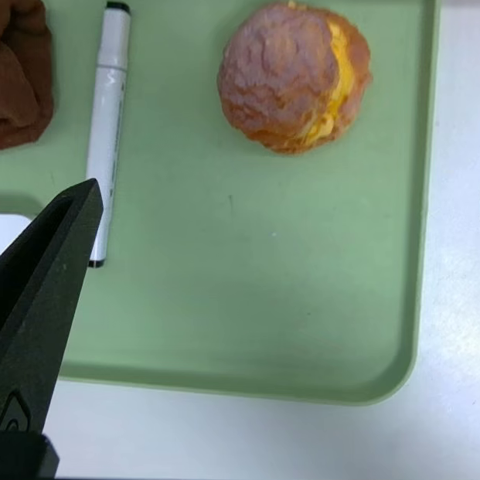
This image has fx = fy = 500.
Is the golden-brown bun or the green tray the nearer one?
=> the golden-brown bun
Please work out how wide the golden-brown bun is. Measure in cm.
=> 7.1 cm
Judging from the image, how far is the green tray near (290, 307) from the white pen near (109, 112), in cm?
=> 15.2 cm
What's the range from the camera to the white pen, in cm?
=> 28.3 cm
